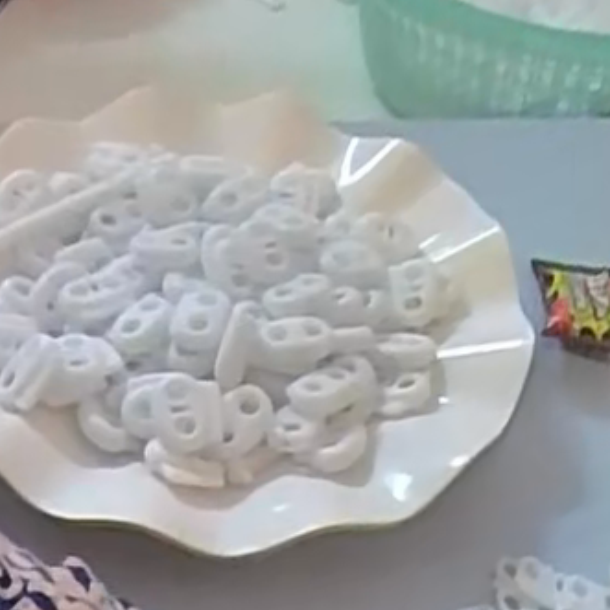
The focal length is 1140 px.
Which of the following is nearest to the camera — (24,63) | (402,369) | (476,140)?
(402,369)

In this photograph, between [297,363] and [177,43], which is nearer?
[297,363]

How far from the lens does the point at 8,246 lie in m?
0.35

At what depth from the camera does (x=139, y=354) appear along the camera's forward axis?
32.3cm

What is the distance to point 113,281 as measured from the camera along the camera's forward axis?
13.55 inches

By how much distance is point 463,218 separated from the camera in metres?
0.39

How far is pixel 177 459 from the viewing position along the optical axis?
30.1 centimetres

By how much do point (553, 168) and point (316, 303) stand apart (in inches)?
6.24

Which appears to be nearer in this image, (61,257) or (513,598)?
(513,598)

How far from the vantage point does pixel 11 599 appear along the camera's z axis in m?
0.23

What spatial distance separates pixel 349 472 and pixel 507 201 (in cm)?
18.7

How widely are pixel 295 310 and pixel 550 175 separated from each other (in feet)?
0.54

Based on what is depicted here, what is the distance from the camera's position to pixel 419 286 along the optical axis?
1.187ft

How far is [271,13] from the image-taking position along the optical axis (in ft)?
2.32

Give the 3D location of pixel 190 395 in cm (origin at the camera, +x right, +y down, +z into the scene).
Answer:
(-3.1, 2.5, 30.9)

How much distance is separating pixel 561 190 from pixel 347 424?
0.563 feet

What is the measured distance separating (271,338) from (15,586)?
0.12 metres

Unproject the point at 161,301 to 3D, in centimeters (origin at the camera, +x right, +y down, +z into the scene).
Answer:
(-4.2, -0.1, 33.3)

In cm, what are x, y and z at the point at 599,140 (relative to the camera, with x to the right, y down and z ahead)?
(11.5, -6.4, 45.6)

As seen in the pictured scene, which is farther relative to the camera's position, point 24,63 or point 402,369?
point 24,63

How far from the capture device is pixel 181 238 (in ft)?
1.18

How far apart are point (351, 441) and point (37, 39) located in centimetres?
41.9

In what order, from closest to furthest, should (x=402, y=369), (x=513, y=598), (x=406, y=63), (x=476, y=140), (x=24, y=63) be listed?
(x=513, y=598) < (x=402, y=369) < (x=476, y=140) < (x=406, y=63) < (x=24, y=63)
